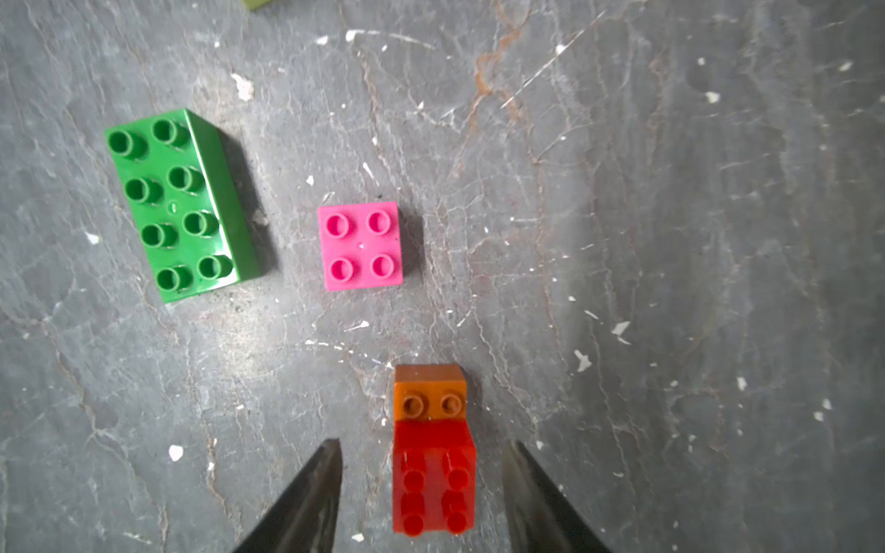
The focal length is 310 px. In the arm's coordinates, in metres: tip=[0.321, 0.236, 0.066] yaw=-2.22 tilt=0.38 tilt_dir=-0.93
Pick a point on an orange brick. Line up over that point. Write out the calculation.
Orange brick: at (428, 386)
Where the gripper would land: (418, 397)
Offset right in the picture ~ 0.004 m
Offset up in the picture ~ 0.003 m
Picture right, in the arm's axes = (cos(yaw), sin(yaw)) = (cos(-2.22), sin(-2.22)) = (-0.605, -0.797)
Picture up, in the arm's axes = (-sin(yaw), cos(yaw)) = (0.797, -0.605)
Move = offset right * picture right + offset up * picture up = 0.004 * (-0.605, -0.797) + 0.003 * (0.797, -0.605) = (0.000, -0.005) m
Target = tip + move = (0.321, 0.236) + (0.000, -0.005) = (0.321, 0.231) m
Distance to move = sqrt(0.000**2 + (-0.005)**2) = 0.005 m
Lined up to begin with (within 0.02 m)? 0.005 < 0.02, so yes
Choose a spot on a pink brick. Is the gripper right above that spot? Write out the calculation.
Pink brick: at (361, 227)
Where the gripper would land: (418, 397)
Offset right in the picture ~ -0.024 m
Offset up in the picture ~ 0.066 m
Picture right, in the arm's axes = (cos(yaw), sin(yaw)) = (cos(-2.22), sin(-2.22)) = (-0.605, -0.797)
Picture up, in the arm's axes = (-sin(yaw), cos(yaw)) = (0.797, -0.605)
Move = offset right * picture right + offset up * picture up = -0.024 * (-0.605, -0.797) + 0.066 * (0.797, -0.605) = (0.067, -0.021) m
Target = tip + move = (0.321, 0.236) + (0.067, -0.021) = (0.388, 0.215) m
Distance to move = sqrt(0.067**2 + (-0.021)**2) = 0.070 m
Lined up (within 0.02 m)? 0.070 >= 0.02, so no
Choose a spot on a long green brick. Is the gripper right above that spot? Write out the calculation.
Long green brick: at (167, 154)
Where the gripper would land: (418, 397)
Offset right in the picture ~ -0.096 m
Offset up in the picture ~ 0.090 m
Picture right, in the arm's axes = (cos(yaw), sin(yaw)) = (cos(-2.22), sin(-2.22)) = (-0.605, -0.797)
Picture up, in the arm's axes = (-sin(yaw), cos(yaw)) = (0.797, -0.605)
Move = offset right * picture right + offset up * picture up = -0.096 * (-0.605, -0.797) + 0.090 * (0.797, -0.605) = (0.130, 0.022) m
Target = tip + move = (0.321, 0.236) + (0.130, 0.022) = (0.451, 0.258) m
Distance to move = sqrt(0.130**2 + 0.022**2) = 0.132 m
Lined up (within 0.02 m)? 0.132 >= 0.02, so no
